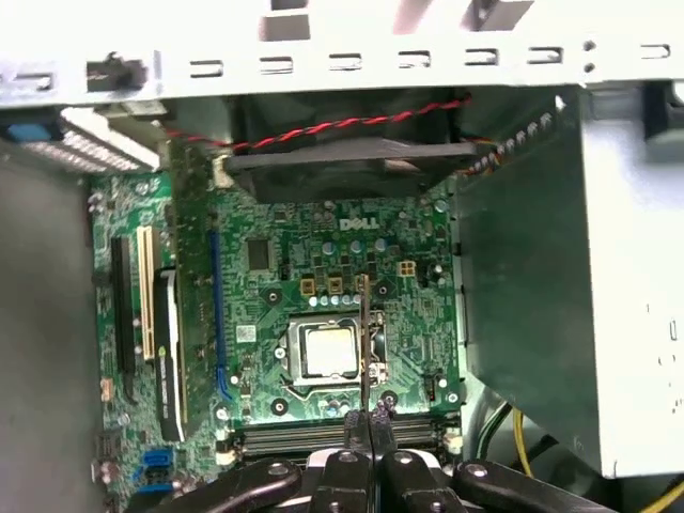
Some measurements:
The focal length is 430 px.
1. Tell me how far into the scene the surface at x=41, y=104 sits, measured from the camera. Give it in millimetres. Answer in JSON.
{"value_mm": 132}
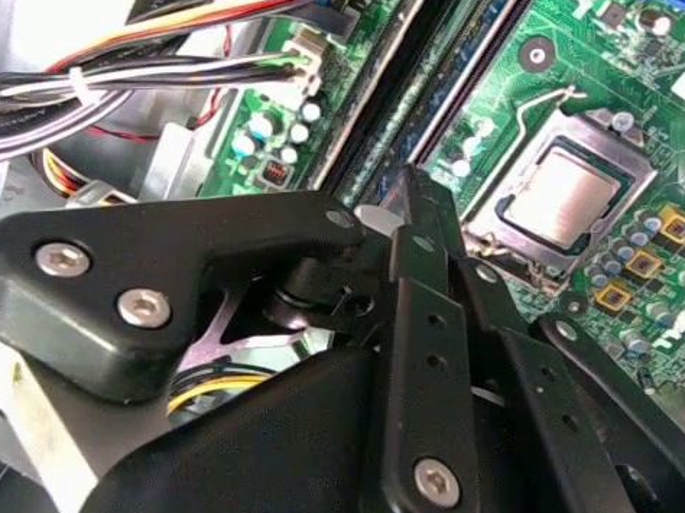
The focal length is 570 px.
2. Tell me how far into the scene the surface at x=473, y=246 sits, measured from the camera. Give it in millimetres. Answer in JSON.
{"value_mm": 223}
